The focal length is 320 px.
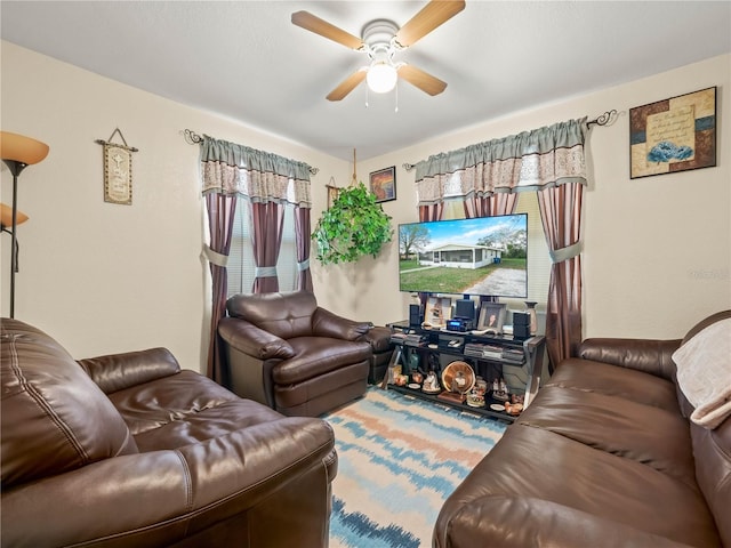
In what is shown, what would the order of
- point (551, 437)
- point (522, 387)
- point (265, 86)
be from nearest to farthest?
point (551, 437)
point (265, 86)
point (522, 387)

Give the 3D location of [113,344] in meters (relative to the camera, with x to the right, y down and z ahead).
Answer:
(-1.82, 0.51, 2.33)

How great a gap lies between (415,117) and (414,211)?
3.25 feet

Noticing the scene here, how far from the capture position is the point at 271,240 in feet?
10.6

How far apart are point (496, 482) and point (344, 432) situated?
1.43m

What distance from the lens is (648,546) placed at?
2.11 feet

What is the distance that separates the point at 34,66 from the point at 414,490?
3.33m

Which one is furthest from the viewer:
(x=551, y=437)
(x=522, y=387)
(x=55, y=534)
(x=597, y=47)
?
(x=522, y=387)

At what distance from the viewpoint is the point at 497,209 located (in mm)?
2914

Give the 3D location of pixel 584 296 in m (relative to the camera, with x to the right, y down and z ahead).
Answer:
(1.73, 0.18, 2.56)

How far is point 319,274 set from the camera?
12.4 feet

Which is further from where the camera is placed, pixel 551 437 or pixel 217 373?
pixel 217 373

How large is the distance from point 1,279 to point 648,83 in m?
4.39

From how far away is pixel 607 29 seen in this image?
5.91 ft

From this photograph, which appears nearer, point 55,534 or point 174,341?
point 55,534

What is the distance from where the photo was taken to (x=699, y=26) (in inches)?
70.3

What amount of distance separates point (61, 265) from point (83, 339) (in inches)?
20.3

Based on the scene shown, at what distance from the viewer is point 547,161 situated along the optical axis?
2627 millimetres

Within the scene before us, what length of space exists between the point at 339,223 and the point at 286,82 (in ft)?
4.40

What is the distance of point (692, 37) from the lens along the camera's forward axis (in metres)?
1.87

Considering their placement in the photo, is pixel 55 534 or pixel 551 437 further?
pixel 551 437

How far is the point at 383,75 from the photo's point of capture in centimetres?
173

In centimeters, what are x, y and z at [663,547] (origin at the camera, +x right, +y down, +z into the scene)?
(59, 54, 64)
